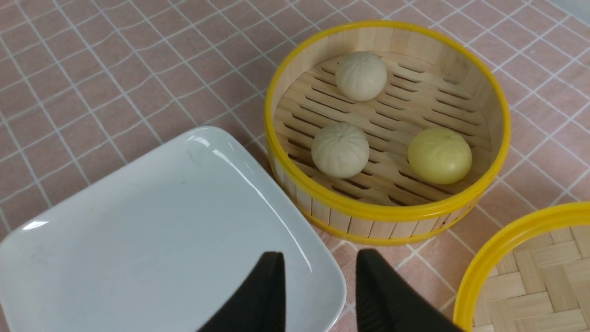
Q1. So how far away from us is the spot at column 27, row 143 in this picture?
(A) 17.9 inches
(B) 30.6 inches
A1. A

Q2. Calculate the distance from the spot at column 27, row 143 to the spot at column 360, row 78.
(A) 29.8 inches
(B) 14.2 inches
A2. B

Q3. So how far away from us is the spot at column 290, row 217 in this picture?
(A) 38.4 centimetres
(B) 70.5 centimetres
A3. A

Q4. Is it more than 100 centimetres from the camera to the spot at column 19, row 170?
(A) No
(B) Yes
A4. A

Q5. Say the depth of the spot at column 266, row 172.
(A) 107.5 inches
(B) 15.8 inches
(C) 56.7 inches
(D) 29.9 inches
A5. B

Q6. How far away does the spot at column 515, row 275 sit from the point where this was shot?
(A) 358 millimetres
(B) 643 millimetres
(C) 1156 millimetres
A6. A

